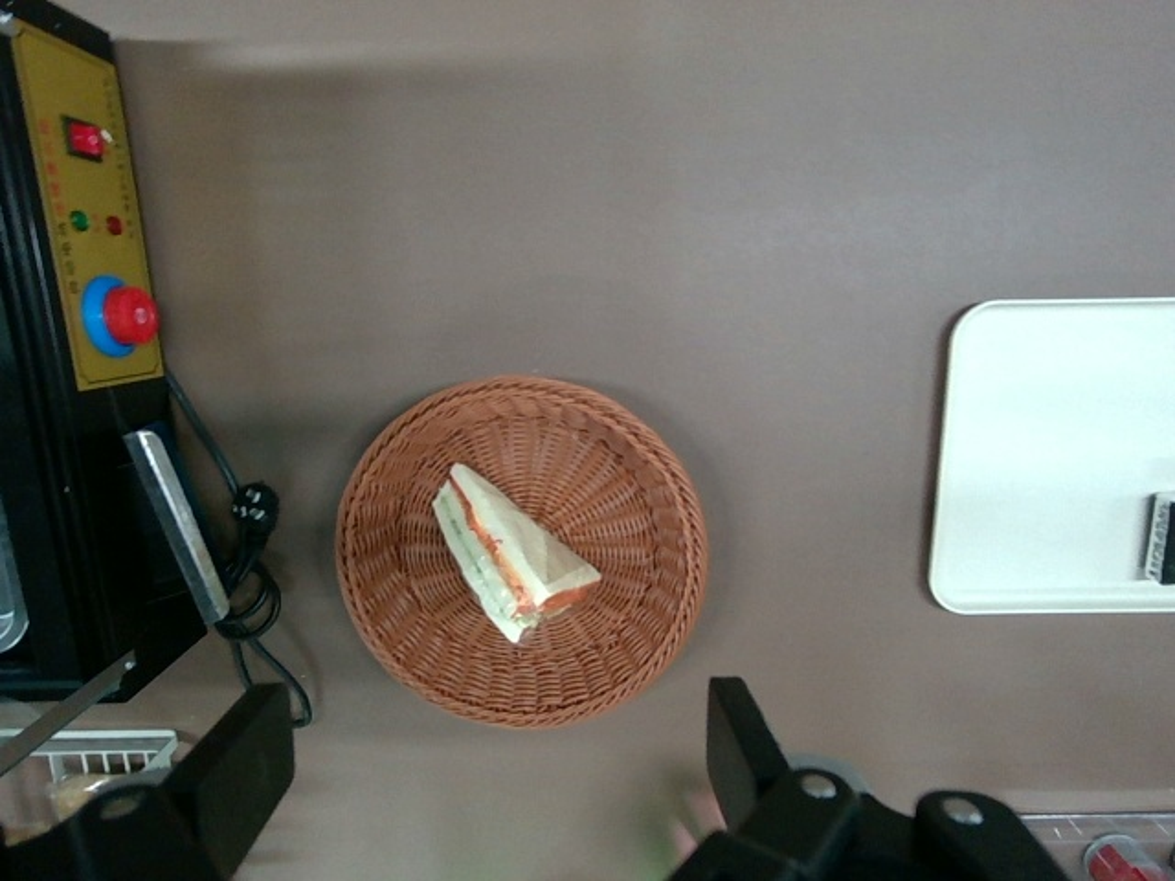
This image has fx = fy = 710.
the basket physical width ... 29cm
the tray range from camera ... 59cm
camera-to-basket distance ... 60cm
